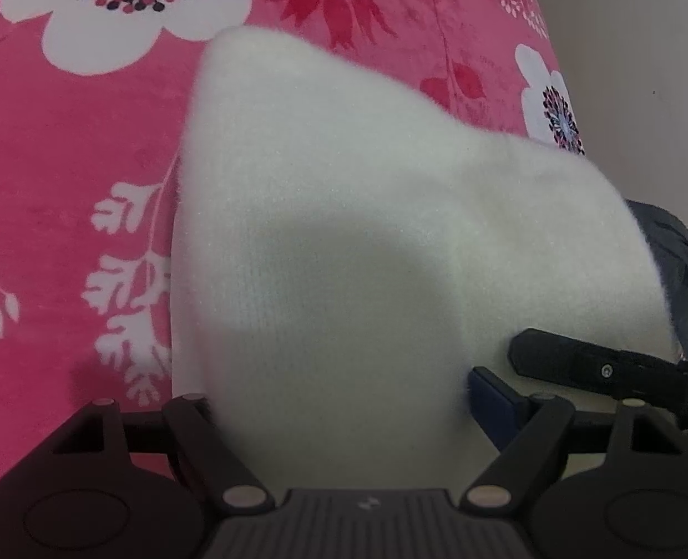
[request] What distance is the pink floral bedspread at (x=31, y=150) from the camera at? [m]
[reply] 0.207
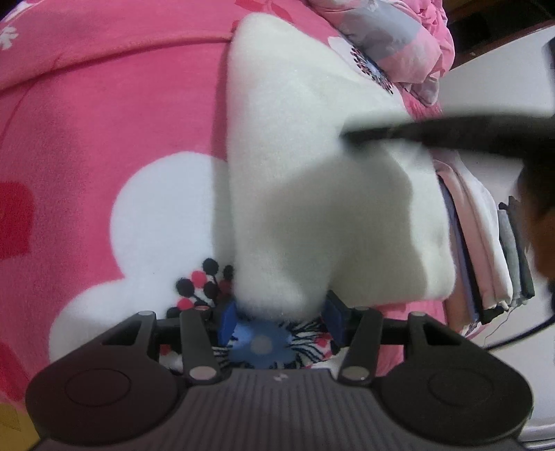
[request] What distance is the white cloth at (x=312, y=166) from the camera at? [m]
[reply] 0.146
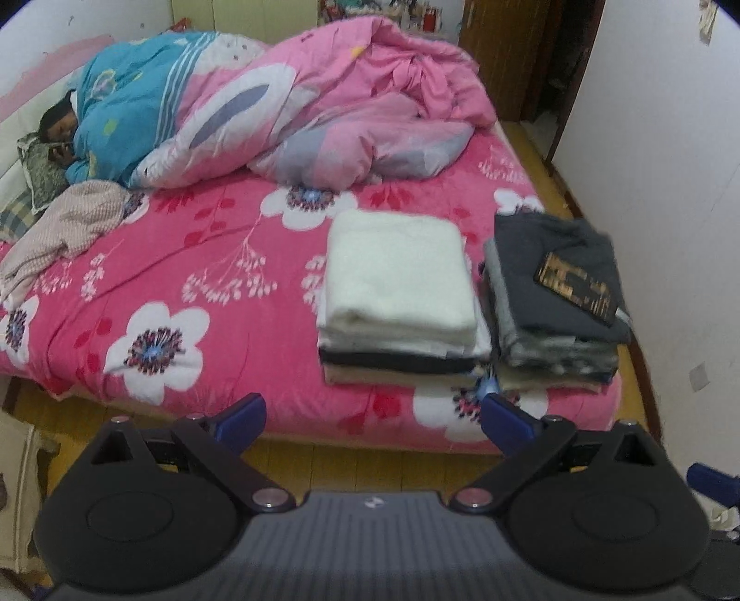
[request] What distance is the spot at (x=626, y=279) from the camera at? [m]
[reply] 1.150
